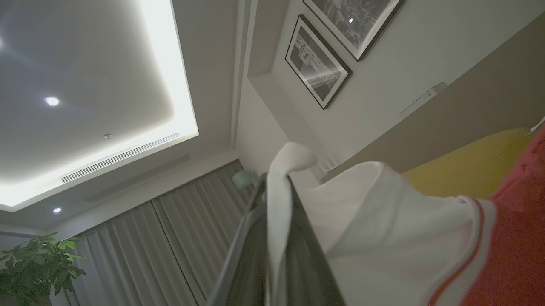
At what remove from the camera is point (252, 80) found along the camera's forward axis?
81.75 inches

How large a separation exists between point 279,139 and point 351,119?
750mm

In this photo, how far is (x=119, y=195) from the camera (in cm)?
304.5

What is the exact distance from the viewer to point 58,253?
2115 millimetres

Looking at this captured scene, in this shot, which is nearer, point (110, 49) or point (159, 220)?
point (110, 49)

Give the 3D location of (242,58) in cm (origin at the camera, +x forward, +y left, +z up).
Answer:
(201.5, 29.6, 100.7)

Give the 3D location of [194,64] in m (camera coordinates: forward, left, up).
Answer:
(1.943, 0.732, 0.922)

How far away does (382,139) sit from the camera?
3.570ft

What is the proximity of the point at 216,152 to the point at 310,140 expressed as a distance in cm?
215.2

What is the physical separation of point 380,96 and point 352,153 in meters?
0.518

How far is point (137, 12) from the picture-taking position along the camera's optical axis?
55.98 inches

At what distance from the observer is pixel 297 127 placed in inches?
76.88

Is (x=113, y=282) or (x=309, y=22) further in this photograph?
(x=113, y=282)

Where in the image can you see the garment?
(383, 225)

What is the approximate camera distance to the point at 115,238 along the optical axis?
2.874 m

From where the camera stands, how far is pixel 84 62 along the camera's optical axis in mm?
1509

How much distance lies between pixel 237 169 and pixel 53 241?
8.084ft

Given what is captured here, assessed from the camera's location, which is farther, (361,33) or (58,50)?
(58,50)
